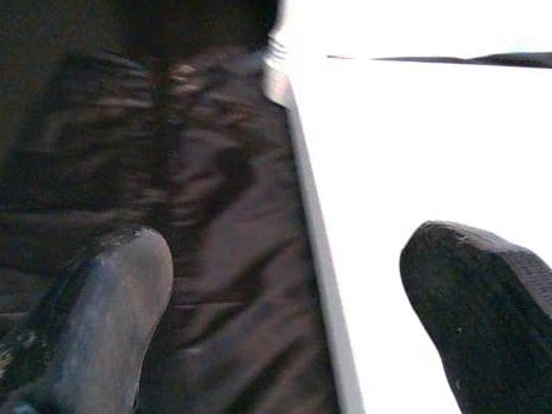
farther from lens, point x=548, y=400 or point x=286, y=280: point x=286, y=280
